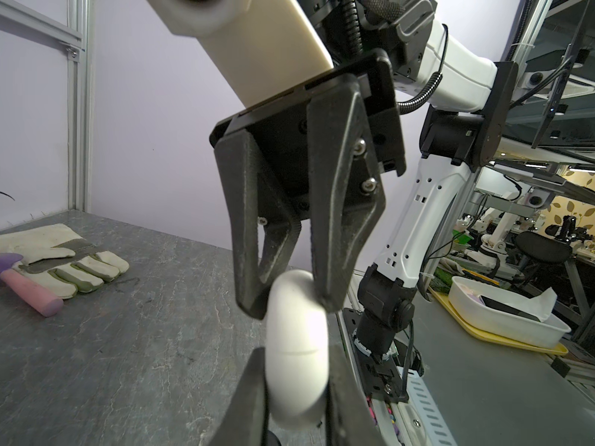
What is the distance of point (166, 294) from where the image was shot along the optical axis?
45.1 centimetres

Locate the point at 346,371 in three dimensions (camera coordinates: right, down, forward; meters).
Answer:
(0.015, 0.044, 0.080)

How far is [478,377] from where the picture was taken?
48.8 cm

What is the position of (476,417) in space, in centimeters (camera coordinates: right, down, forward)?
(27.7, 28.3, 40.1)

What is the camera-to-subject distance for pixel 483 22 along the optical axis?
0.607 metres

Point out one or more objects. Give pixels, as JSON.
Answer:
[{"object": "white charging case", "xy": [296, 328]}]

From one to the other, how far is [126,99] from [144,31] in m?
0.162

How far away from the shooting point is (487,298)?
669 mm

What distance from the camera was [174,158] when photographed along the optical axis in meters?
0.680

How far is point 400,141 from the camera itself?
0.400ft

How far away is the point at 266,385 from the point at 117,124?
2.648ft

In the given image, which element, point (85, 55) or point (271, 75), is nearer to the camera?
point (271, 75)

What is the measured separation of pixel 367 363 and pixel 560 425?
335 mm

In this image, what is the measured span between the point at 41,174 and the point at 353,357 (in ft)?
2.616

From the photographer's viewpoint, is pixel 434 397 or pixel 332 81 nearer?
pixel 332 81

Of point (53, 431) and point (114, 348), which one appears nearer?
point (53, 431)

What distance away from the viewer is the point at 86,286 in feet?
1.296

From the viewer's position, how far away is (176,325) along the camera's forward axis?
1.292 ft
